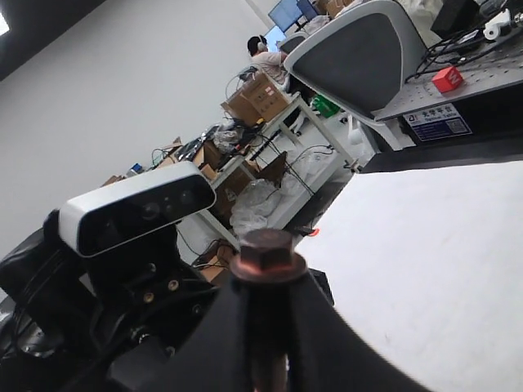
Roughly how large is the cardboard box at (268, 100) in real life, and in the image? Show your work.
Actual size: about 31.6 cm
Endpoints: (251, 81), (279, 113)
Apparent size = sqrt((279 - 251)^2 + (113 - 81)^2) = 43 px
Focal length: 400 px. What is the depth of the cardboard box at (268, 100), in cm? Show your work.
Distance from the camera = focal length * actual size / apparent size = 400 * 31.6 / 43 = 294.0 cm
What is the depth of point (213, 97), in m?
4.71
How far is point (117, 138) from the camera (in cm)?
433.8
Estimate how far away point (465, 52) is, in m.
0.80
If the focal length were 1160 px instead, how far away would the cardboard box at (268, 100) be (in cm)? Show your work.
Distance from the camera = focal length * actual size / apparent size = 1160 * 31.6 / 43 = 852.5 cm
